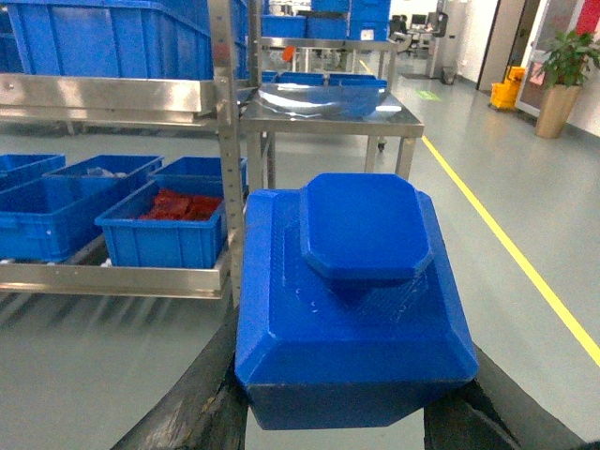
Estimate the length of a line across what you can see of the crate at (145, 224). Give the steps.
Actual size ≈ 36.7 cm
Opposite edges: (97, 224), (224, 224)
Size in pixels = 224 − 97 = 127 px
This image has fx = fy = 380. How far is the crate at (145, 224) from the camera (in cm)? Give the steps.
Distance from the camera = focal length × actual size ÷ size in pixels = 380 × 36.7 ÷ 127 = 109.8 cm
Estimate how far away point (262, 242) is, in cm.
7.7
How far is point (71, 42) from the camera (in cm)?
83.0
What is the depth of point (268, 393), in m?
0.070
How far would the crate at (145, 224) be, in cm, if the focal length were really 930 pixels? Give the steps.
Distance from the camera = focal length × actual size ÷ size in pixels = 930 × 36.7 ÷ 127 = 268.7 cm
